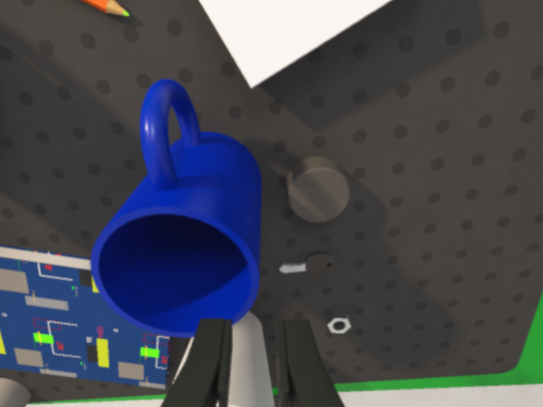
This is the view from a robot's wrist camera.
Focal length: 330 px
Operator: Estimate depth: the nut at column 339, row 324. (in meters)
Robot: 0.269 m.
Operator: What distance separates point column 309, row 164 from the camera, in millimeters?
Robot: 194 mm.
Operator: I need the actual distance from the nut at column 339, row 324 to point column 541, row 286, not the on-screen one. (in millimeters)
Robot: 150 mm.
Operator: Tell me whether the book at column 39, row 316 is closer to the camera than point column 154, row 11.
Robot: No.
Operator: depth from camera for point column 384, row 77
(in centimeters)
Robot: 18.3 cm.
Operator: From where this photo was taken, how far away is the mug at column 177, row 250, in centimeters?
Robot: 18.9 cm.
